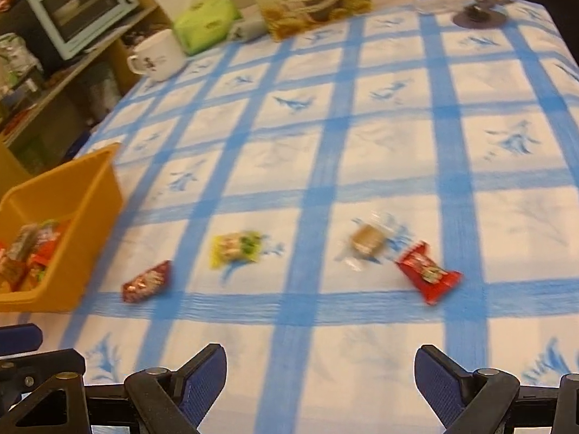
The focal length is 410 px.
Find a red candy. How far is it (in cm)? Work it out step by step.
Location: (428, 277)
Opposite edges: (408, 249), (447, 292)
Size in the image = √((447 − 408)² + (292 − 249)²) = 58 px
Actual size ≈ 3.9 cm
Depth = focal length × actual size ÷ size in the image = 410 × 3.9 ÷ 58 = 27.6 cm
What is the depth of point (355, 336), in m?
0.26
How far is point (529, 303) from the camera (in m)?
0.24
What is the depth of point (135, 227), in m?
0.41
